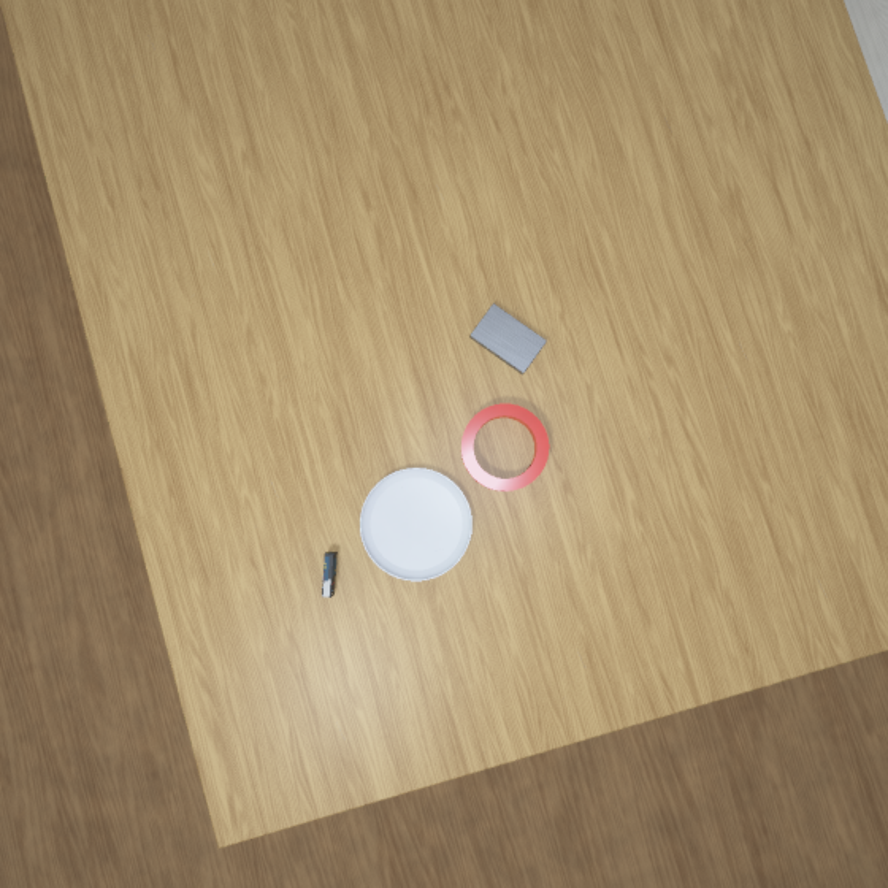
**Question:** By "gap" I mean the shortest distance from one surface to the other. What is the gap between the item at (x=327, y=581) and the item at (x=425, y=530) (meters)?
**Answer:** 0.035 m.

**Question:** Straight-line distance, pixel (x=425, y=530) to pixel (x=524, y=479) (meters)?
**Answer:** 0.135 m.

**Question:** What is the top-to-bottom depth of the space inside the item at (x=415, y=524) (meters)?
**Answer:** 0.010 m.

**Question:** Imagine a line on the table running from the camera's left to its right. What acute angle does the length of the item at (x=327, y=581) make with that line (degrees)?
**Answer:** 87°.

